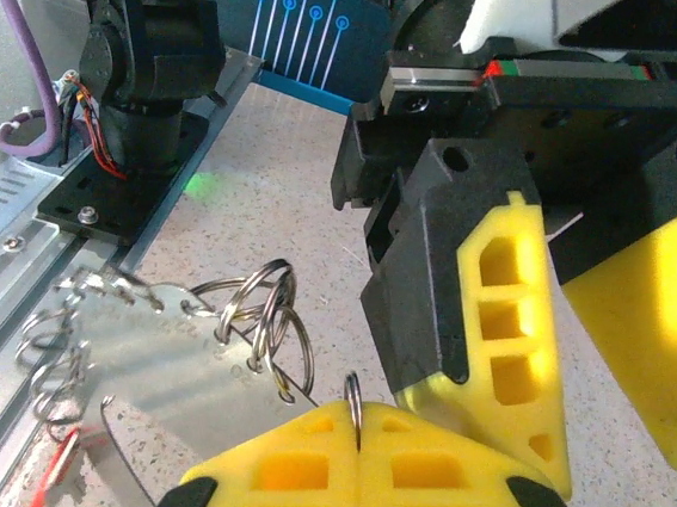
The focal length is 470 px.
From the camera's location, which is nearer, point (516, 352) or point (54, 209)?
point (516, 352)

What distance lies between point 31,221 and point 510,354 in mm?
359

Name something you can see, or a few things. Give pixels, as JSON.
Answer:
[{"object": "keys", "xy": [149, 357]}, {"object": "keyring", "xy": [354, 393]}]

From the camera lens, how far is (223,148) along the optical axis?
48.1 centimetres

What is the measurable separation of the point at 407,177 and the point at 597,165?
51mm

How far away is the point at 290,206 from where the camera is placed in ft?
1.470

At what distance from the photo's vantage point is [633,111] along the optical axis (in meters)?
0.102

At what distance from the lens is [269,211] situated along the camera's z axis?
43.2 centimetres

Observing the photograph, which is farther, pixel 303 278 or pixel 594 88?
pixel 303 278

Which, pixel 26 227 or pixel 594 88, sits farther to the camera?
pixel 26 227

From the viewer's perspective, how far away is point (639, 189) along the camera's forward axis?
0.392 feet

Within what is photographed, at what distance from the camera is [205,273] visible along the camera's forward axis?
35.6 centimetres

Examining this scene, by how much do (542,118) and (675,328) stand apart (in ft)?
0.201

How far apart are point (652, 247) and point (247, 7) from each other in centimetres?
63.6

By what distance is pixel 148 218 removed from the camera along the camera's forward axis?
0.369 meters

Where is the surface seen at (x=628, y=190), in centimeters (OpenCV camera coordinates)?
(7.8, -1.7, 12.3)

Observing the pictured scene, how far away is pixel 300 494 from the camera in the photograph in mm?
60

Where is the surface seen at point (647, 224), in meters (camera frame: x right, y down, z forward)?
(0.080, -0.007, 0.117)
